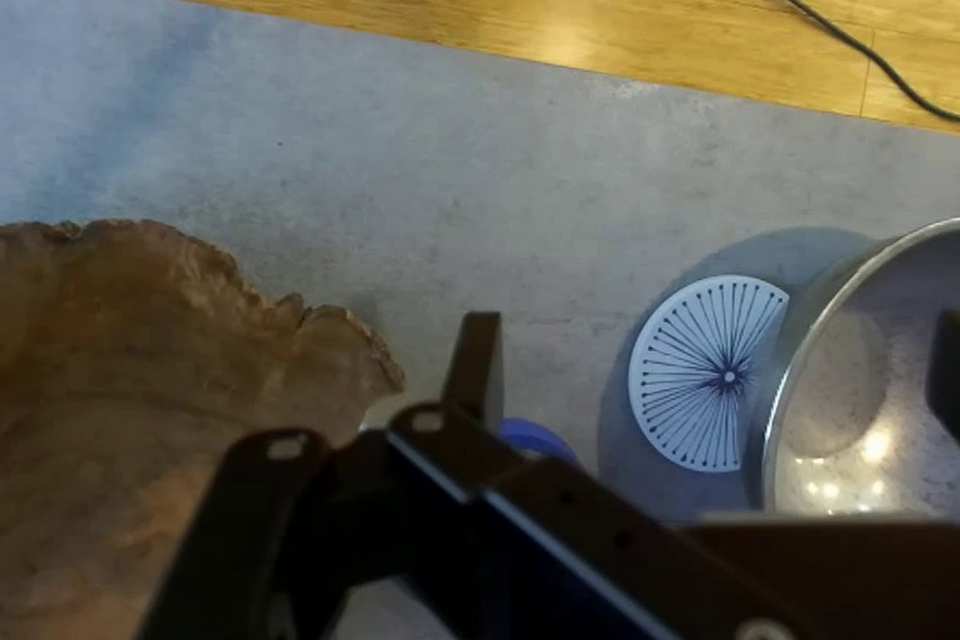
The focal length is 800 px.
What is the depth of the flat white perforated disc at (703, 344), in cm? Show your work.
True size ≈ 10.0 cm
Edges: (669, 459), (726, 273)
Apparent size = √((726 - 669)² + (459 - 273)²) = 195 px
Depth = focal length · true size / apparent size = 800 · 10.0 / 195 = 41.0 cm
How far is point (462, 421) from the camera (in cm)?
11.5
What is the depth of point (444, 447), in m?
0.109
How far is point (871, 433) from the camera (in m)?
0.440
